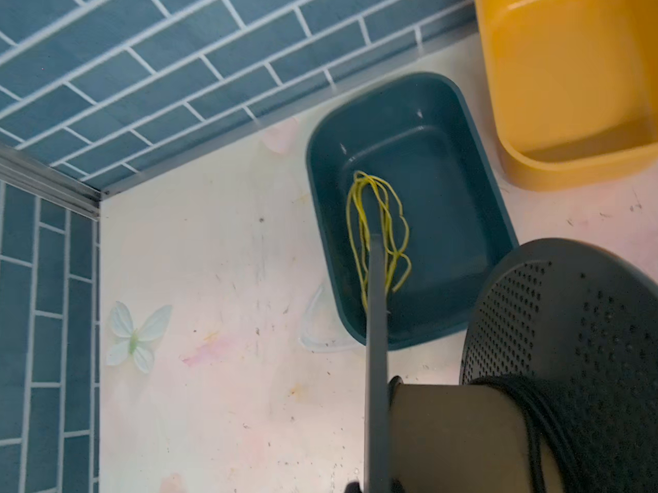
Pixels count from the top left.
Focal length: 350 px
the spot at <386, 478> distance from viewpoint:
64 mm
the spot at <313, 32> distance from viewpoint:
451 mm
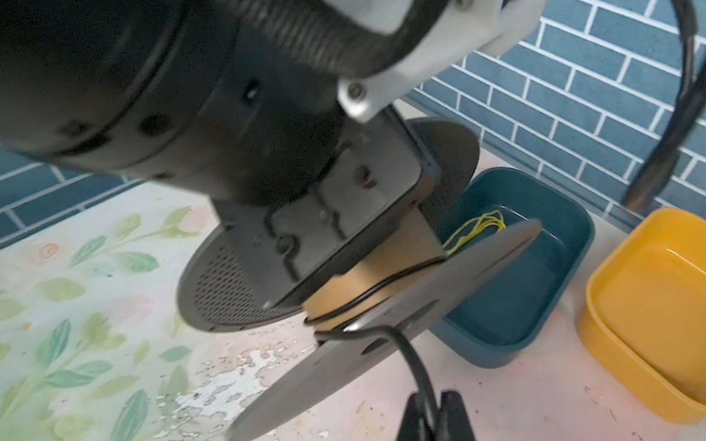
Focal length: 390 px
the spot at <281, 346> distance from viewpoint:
452 mm
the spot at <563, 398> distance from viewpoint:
386 mm
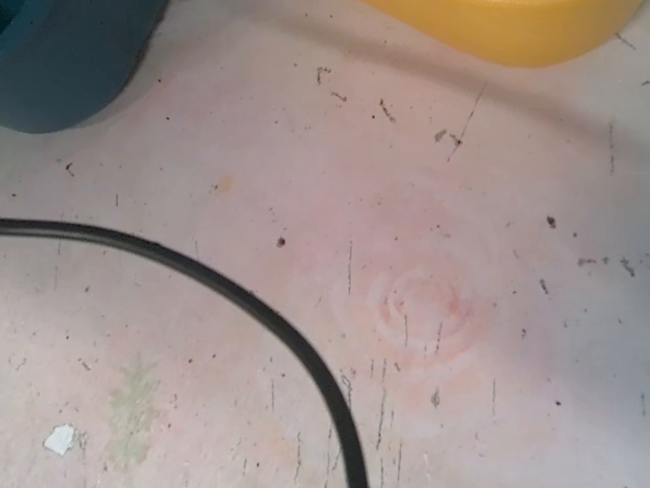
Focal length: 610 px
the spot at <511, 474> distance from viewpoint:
191 mm
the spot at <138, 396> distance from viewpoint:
233 mm
